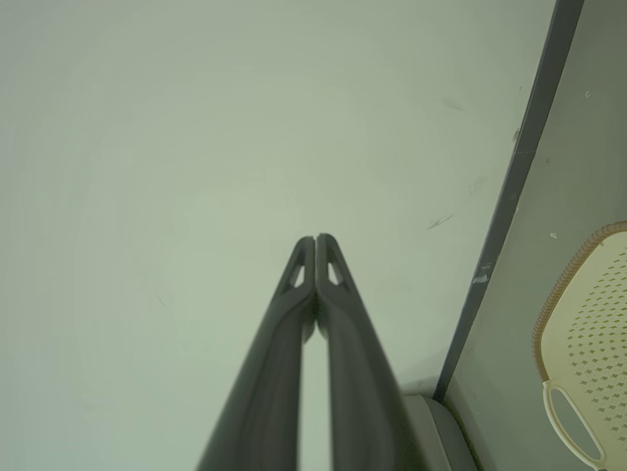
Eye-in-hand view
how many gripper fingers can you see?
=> there are two gripper fingers, with their tips held together.
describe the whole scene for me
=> a big pale, slightly scuffed surface fills most of the view, and a dark strip runs along its right side with a grey area beyond it. a cream basket with lots of small holes and a loop handle is partly in view on the right. the dark fingers of a gripper come up from the bottom, closed and holding nothing.
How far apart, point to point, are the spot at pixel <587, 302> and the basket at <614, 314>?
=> 4.8 centimetres.
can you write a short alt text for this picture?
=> a closed gripper points at a plain pale surface, with part of a cream perforated basket off to the right.
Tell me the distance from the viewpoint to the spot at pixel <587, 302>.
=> 43.6 centimetres.
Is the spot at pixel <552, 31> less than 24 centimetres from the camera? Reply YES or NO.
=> NO.
